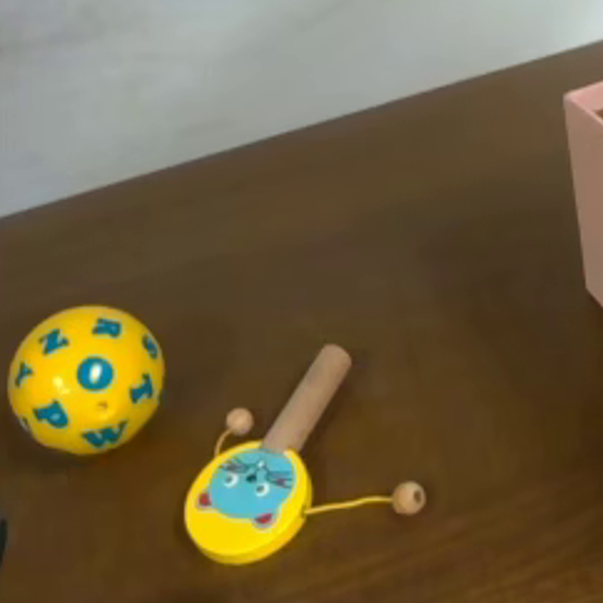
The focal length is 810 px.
The one-eyed yellow ball located at [90, 360] width (inches)?
2.4 inches

At what distance from the camera does the wooden handle appear (inches)?
14.0 inches

Estimate the camera's range to the one-eyed yellow ball located at [90, 360]. In inches, please.
13.0 inches

